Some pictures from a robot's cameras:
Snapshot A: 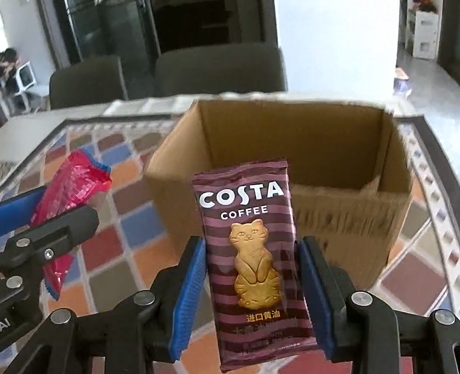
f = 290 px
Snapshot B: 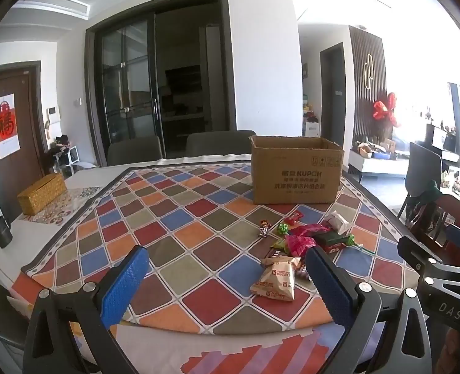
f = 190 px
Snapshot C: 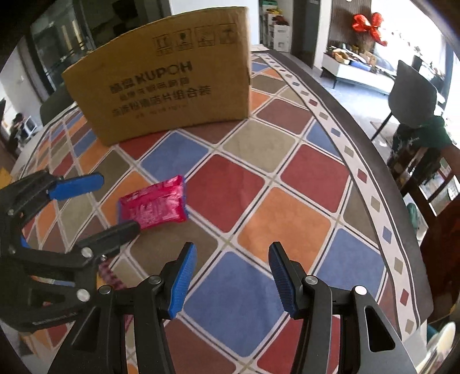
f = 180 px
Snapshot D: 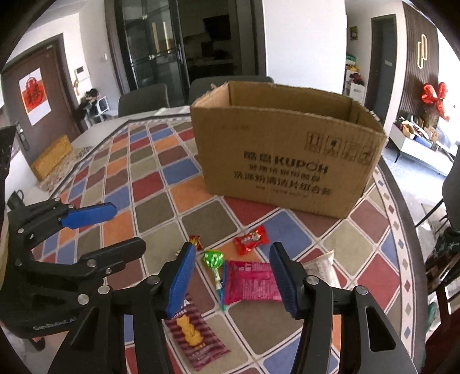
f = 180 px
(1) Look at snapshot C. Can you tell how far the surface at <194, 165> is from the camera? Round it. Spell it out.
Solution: nineteen centimetres
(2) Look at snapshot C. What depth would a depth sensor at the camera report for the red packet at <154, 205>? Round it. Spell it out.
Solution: fifteen centimetres
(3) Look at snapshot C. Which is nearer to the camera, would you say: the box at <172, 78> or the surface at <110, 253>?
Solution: the surface at <110, 253>
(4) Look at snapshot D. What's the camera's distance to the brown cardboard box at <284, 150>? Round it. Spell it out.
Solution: eighteen centimetres
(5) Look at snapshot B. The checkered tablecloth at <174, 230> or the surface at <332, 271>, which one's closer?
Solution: the surface at <332, 271>
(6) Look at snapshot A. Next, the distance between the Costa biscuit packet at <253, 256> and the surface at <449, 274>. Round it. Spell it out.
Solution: thirty centimetres
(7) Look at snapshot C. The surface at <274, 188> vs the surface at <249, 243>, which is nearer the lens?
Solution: the surface at <249, 243>
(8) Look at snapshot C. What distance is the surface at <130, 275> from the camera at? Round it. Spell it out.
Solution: thirteen centimetres
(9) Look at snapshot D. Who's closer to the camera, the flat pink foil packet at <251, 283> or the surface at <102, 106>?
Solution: the flat pink foil packet at <251, 283>
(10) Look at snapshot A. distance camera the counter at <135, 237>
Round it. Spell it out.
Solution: forty centimetres
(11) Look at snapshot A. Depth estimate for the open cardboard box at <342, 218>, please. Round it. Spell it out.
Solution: twenty-one centimetres
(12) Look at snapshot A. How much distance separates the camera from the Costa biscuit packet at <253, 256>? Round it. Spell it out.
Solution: twelve centimetres
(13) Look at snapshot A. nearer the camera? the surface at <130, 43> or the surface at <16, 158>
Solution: the surface at <16, 158>
